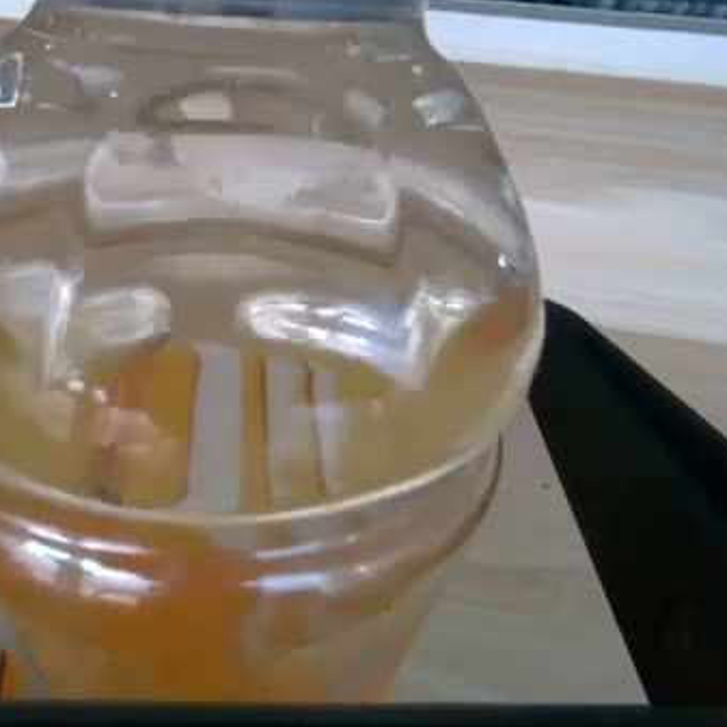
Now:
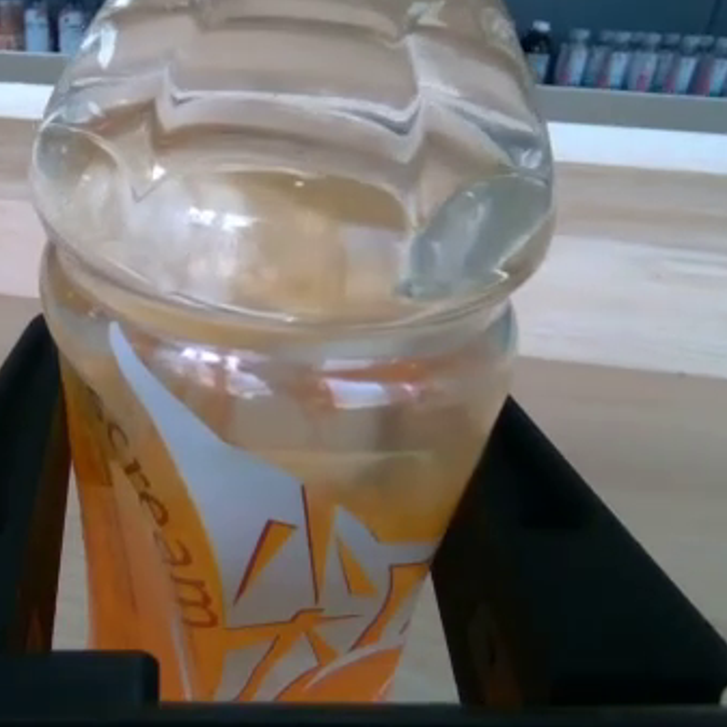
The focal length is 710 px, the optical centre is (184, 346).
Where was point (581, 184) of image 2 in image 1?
[665, 127]
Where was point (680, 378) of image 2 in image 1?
out of view
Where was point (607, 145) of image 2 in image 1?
[713, 74]
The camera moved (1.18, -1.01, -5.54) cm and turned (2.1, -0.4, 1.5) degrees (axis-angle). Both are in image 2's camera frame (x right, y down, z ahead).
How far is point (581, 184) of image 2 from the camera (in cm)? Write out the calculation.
In image 1: (665, 127)
Lens distortion: small
Without the rotation = (665, 127) rotated by (-2.1, 0.4, -1.5) degrees = (661, 142)
Disparity in x = 661 − 581 = 80 px
Pixels from centre = 661 − 184 = 477 px
Depth = (focal length × move right − pixels from centre × move ahead) ÷ disparity = (710 × 1.18 − 477 × (-5.54)) ÷ 80 = (837.8 − (-2642.58)) ÷ 80 = 3480.38 ÷ 80 = 43.5 cm
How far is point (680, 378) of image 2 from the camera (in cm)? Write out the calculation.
In image 1: out of view, so can't triangulate
Depth ≈ 47.4 cm
